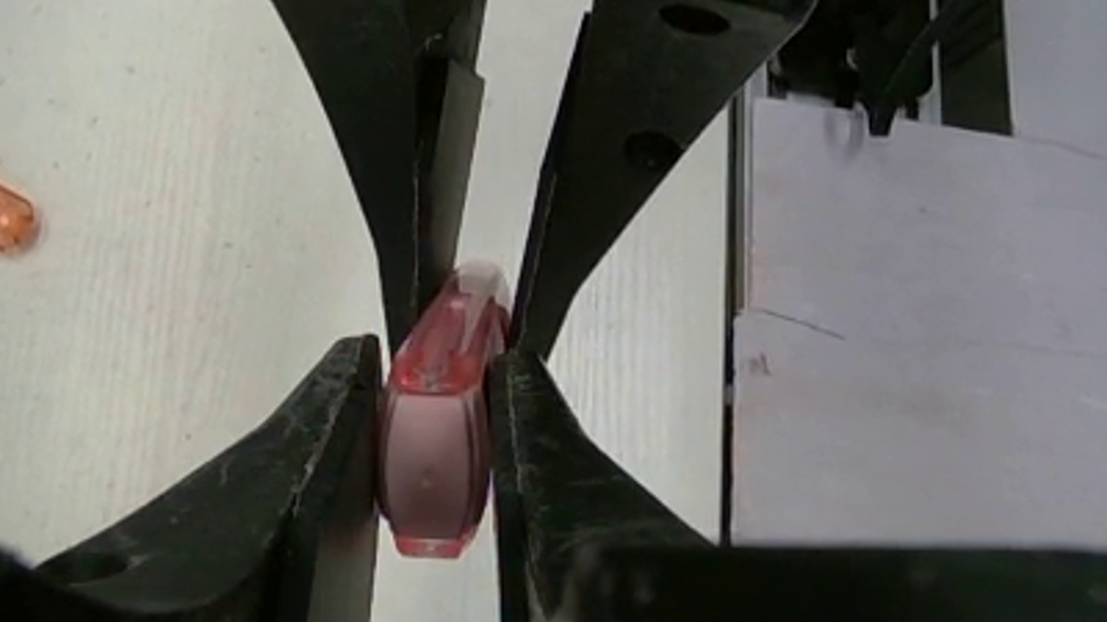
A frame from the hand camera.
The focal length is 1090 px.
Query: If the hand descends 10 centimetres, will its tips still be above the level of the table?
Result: Yes.
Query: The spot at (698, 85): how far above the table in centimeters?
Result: Measured up from the table, the spot at (698, 85) is at 28.8 centimetres.
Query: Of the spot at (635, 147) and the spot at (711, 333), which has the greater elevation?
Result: Of the spot at (635, 147) and the spot at (711, 333), the spot at (635, 147) is higher.
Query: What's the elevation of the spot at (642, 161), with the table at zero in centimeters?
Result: Relative to the table, the height of the spot at (642, 161) is 26.9 centimetres.
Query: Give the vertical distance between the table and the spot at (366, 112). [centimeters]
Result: Measured up from the table, the spot at (366, 112) is at 26.1 centimetres.
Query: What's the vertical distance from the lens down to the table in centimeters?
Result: The camera is 40.1 centimetres above the table.
